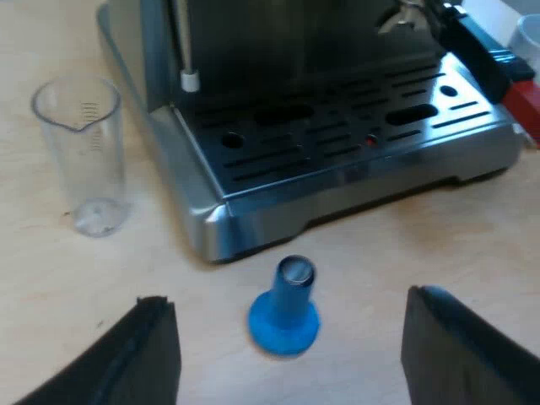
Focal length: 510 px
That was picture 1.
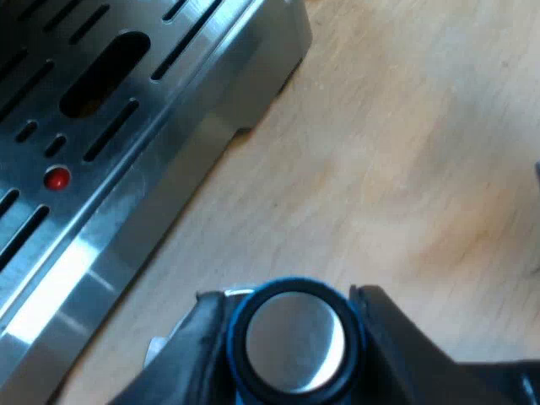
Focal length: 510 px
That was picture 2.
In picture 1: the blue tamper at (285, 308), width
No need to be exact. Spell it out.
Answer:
Five centimetres
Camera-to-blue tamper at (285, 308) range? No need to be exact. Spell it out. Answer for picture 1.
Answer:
Thirty-two centimetres
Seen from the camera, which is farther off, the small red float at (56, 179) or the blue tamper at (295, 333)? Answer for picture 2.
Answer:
The small red float
